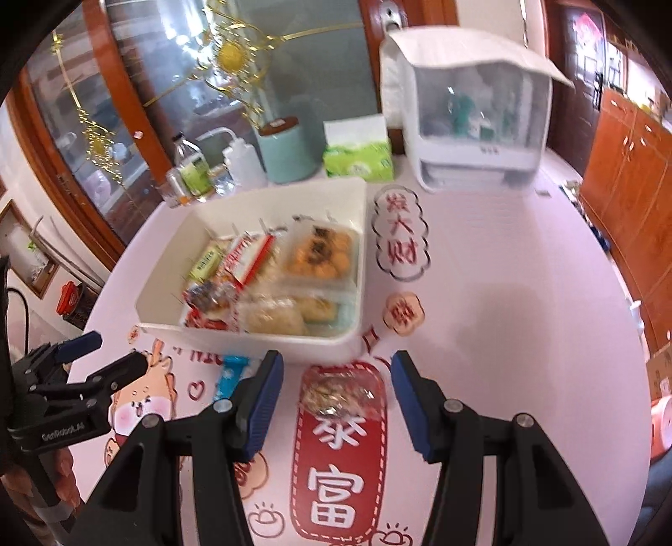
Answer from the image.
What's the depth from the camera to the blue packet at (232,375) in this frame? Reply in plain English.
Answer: Looks like 26.8 cm.
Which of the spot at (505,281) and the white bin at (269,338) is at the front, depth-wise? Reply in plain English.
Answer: The white bin at (269,338), I think.
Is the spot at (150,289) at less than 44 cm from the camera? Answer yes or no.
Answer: yes
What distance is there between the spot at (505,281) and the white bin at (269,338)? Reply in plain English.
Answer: ~30.0 cm
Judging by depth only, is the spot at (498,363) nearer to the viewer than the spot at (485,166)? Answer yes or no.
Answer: yes
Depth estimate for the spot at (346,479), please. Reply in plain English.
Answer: Maybe 20.2 cm.
